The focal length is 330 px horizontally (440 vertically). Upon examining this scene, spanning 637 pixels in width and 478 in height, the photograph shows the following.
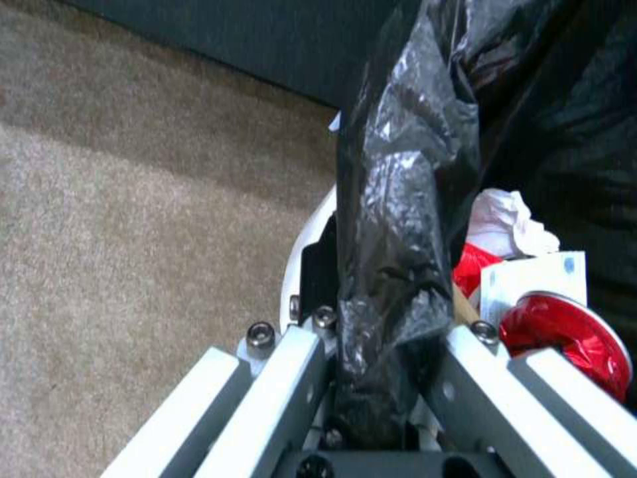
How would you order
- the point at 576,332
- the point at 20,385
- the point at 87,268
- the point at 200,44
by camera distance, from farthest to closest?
the point at 87,268 → the point at 20,385 → the point at 200,44 → the point at 576,332

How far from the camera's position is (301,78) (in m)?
0.26

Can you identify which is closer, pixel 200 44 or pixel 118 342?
pixel 200 44

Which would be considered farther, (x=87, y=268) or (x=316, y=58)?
(x=87, y=268)

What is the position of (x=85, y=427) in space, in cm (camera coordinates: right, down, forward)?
(-23.1, 14.1, 31.9)

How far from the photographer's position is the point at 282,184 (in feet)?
1.53

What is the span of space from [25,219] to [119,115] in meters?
0.14

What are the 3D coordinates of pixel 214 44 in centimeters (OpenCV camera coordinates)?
(-7.8, -11.0, 24.3)

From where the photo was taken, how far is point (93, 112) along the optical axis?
40.1cm

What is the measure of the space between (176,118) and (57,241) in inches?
6.98

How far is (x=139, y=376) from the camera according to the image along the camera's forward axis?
13.61 inches

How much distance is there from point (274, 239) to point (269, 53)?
22.1cm

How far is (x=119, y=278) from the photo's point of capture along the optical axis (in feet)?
1.19

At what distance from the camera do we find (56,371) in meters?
0.32

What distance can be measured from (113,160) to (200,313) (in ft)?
0.58

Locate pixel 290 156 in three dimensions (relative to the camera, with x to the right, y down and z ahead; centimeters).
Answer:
(-4.1, -9.2, 48.3)

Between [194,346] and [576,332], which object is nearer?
[576,332]

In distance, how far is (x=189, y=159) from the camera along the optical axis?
42.8 centimetres

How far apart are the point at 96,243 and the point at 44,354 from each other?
96 mm

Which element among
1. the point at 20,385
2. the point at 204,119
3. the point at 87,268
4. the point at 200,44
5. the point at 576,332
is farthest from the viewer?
the point at 204,119

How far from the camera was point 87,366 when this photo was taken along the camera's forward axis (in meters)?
0.33

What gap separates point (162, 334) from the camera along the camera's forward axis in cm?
36.3

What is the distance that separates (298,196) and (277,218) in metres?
0.04
